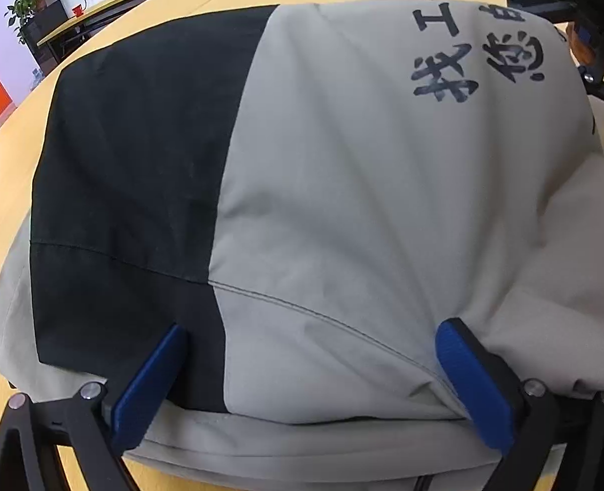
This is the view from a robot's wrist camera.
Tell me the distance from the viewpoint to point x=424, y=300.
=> It's roughly 99 millimetres from the lens.
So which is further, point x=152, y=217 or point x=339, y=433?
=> Point x=152, y=217, by depth.
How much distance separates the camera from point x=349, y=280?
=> It's roughly 102 millimetres from the lens.
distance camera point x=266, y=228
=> It's about 113 millimetres away.
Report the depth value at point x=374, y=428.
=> Its depth is about 87 millimetres.
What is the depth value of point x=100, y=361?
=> Around 101 millimetres.
